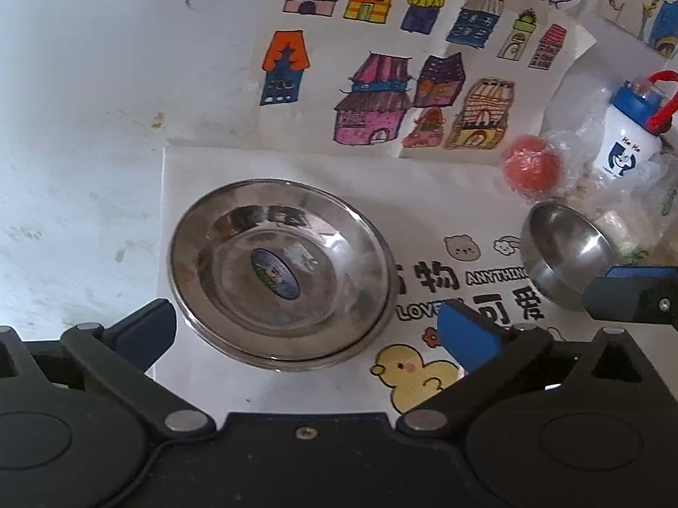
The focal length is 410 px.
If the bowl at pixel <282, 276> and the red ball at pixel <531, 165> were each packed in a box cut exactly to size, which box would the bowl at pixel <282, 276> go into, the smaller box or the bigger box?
The bigger box.
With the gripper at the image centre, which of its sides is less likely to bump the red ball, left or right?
Left.
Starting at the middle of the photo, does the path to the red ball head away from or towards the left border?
Away from.
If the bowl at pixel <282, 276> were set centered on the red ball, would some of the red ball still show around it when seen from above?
No.
